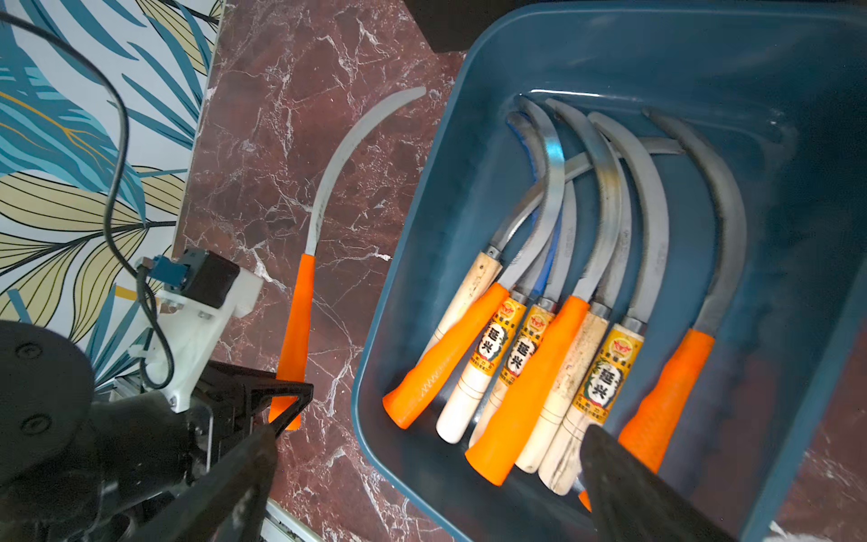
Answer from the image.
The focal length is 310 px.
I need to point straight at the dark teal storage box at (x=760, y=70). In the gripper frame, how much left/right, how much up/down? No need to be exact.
0.21 m right, 0.11 m up

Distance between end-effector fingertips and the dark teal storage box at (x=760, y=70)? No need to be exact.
0.29 m

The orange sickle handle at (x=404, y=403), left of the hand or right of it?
Left

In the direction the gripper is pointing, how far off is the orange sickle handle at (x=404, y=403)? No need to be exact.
0.13 m

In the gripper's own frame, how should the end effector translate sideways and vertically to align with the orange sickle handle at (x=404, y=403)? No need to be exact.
0.02 m left, 0.13 m down

